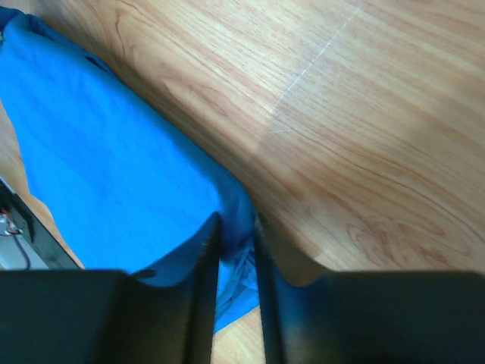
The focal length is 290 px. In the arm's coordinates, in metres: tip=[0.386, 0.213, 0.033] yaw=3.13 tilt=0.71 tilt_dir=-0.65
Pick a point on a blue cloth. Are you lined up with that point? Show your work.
Blue cloth: pixel (106, 151)
Spot straight below the gripper: (237, 220)
Gap right in the picture ≈ -0.097 m
Gap up in the picture ≈ 0.018 m
Picture right, in the arm's axes = (cos(yaw), sin(yaw)) = (cos(3.13), sin(3.13)) = (-1.000, 0.012)
Picture up, in the arm's axes = (-sin(yaw), cos(yaw)) = (-0.012, -1.000)
Move = gap right × picture right + gap up × picture up = -0.097 × (-1.000, 0.012) + 0.018 × (-0.012, -1.000) = (0.097, -0.019) m
Target = tip + move = (0.386, 0.213) + (0.097, -0.019) = (0.483, 0.194) m
Length of the move = √(0.097² + (-0.019)²) = 0.099 m
Lined up (within 0.02 m)? 0.099 ≥ 0.02, so no
